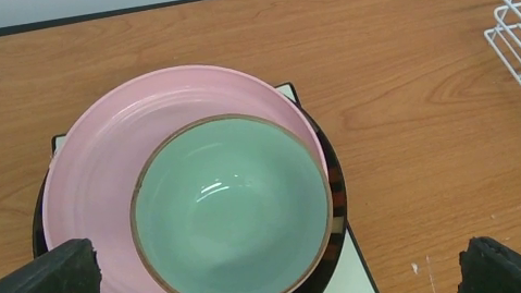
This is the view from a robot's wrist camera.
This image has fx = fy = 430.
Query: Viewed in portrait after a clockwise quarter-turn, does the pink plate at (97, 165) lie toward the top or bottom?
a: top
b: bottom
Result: a: top
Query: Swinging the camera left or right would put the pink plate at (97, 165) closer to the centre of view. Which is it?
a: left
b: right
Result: a: left
